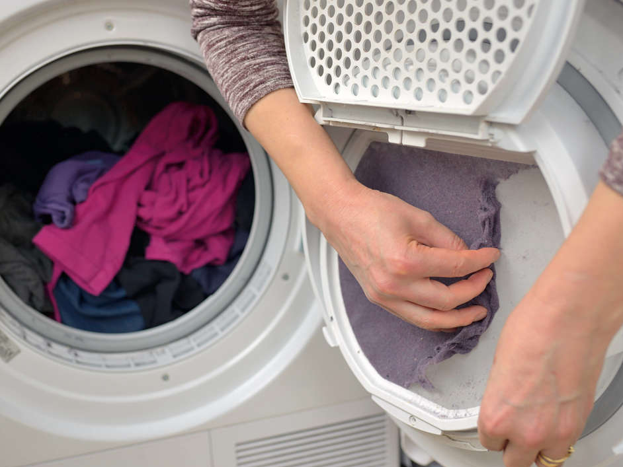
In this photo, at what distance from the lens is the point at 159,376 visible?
92cm

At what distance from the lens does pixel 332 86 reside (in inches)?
23.7

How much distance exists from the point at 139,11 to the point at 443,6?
0.48m

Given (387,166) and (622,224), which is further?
(387,166)

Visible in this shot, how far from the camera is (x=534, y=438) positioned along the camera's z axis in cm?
42

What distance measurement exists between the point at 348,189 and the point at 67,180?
659 millimetres

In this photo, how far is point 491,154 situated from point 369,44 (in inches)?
6.2

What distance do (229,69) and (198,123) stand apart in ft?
1.57

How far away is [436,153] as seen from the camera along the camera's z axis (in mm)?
630

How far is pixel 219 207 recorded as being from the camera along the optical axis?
1.05 metres

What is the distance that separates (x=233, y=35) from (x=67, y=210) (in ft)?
1.68

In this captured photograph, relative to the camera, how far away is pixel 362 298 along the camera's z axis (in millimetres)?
762

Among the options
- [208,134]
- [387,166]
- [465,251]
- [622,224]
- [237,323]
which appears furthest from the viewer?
[208,134]

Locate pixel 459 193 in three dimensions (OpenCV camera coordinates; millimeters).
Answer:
(157, -43, 619)

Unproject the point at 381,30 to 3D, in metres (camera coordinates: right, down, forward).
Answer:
(0.06, -0.18, 0.53)

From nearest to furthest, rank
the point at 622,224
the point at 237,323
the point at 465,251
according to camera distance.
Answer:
the point at 622,224 → the point at 465,251 → the point at 237,323

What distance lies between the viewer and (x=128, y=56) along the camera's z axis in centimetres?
85

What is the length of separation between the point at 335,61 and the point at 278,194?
376 millimetres

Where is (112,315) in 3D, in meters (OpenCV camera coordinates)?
(-0.35, 0.15, 1.04)

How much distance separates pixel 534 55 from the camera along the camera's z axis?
429 mm

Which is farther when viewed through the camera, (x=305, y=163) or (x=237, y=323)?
(x=237, y=323)

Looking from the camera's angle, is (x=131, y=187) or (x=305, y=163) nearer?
(x=305, y=163)

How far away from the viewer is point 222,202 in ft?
3.44
